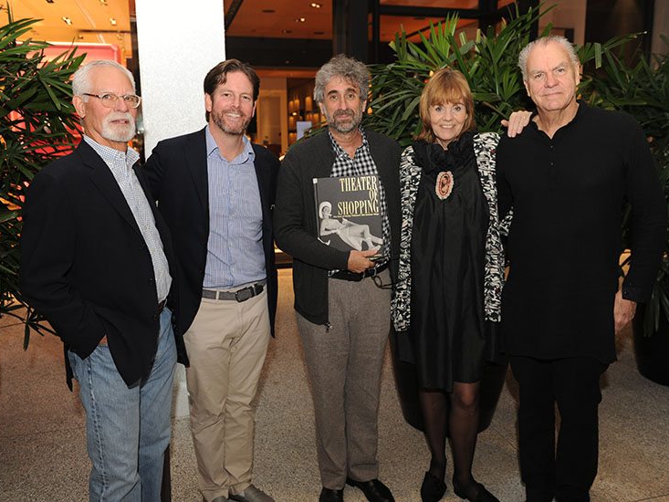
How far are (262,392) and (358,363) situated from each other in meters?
1.71

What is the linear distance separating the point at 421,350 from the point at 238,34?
946 centimetres

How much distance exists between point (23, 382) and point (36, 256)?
3.20 meters

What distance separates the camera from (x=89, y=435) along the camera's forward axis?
2.04 meters

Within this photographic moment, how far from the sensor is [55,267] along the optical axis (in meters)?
1.86

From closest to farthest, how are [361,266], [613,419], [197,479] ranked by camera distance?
1. [361,266]
2. [197,479]
3. [613,419]

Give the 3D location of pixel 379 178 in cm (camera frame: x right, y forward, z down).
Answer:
(19, 263, -31)

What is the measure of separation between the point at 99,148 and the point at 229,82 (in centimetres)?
64

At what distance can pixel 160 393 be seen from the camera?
227cm

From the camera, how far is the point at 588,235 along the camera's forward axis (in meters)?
2.32

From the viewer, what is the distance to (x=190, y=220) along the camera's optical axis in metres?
2.49

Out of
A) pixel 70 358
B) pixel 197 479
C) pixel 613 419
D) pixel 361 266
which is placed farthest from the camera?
pixel 613 419

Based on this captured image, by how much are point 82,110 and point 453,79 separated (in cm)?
145

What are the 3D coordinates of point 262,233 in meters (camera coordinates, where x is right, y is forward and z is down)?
(-0.31, 2.66, -0.08)

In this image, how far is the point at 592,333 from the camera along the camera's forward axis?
2.39 metres

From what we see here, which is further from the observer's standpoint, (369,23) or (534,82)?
(369,23)

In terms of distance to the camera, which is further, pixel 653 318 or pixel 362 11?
pixel 362 11

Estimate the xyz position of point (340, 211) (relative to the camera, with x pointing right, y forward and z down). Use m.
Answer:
(0.03, 2.53, -0.16)

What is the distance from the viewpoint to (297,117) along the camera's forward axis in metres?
12.9

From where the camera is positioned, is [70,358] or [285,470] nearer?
[70,358]

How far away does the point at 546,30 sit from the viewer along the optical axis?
136 inches

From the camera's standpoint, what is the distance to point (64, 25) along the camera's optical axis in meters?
10.1

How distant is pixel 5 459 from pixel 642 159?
3.52 metres
